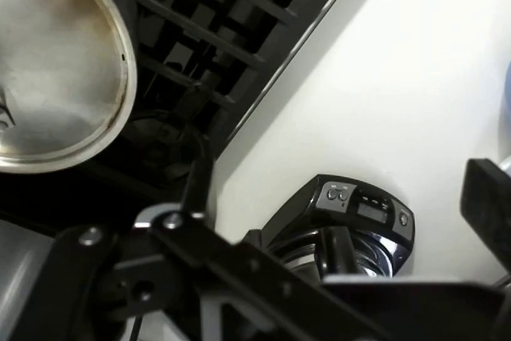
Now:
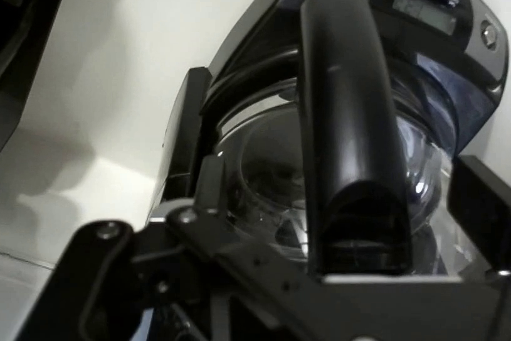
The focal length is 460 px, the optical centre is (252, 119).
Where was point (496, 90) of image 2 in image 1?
[409, 244]
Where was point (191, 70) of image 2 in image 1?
[249, 231]
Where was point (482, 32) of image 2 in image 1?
[400, 219]
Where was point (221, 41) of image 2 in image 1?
[267, 217]
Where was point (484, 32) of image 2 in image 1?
[401, 218]
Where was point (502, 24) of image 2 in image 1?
[410, 210]
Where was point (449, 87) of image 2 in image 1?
[386, 245]
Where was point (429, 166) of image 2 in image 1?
hidden
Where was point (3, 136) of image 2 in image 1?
hidden
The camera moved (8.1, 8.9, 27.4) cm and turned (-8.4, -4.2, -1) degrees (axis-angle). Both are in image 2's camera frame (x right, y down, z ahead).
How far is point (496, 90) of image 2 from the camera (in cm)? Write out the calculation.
In image 1: (409, 244)
Lens distortion: small
Corrected for the turn = (409, 244) rotated by (8.4, 4.2, 1) degrees = (441, 179)
Parallax in y = 179 - 90 = 89 px
Pixels from centre = 179 - 119 = 60 px
Depth = (focal length * move down - pixels from centre * move ahead) / parallax = (460 * 8.9 - 60 * 27.4) / 89 = (4094 - 1644) / 89 = 2450 / 89 = 27.5 cm
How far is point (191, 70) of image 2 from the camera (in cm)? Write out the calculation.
In image 1: (249, 231)
Lens distortion: small
Corrected for the turn = (249, 231) rotated by (8.4, 4.2, 1) degrees = (281, 162)
Parallax in y = 162 - 70 = 92 px
Pixels from centre = 162 - 119 = 43 px
Depth = (focal length * move down - pixels from centre * move ahead) / parallax = (460 * 8.9 - 43 * 27.4) / 92 = (4094 - 1178.2) / 92 = 2915.8 / 92 = 31.7 cm
